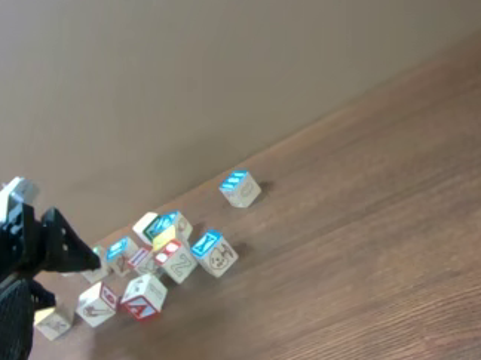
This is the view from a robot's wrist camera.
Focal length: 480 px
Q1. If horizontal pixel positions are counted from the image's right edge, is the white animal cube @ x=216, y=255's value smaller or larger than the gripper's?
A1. Larger

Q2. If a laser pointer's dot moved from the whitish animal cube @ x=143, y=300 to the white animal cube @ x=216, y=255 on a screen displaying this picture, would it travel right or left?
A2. Right

